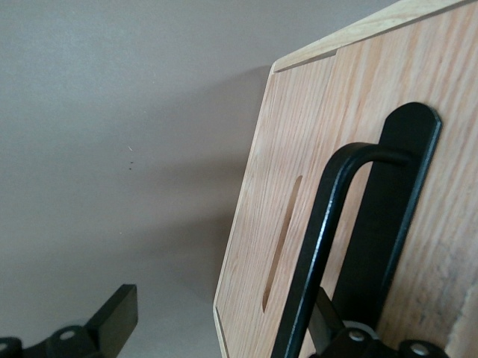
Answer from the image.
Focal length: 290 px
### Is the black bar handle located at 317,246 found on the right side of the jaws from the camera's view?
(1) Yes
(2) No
(1)

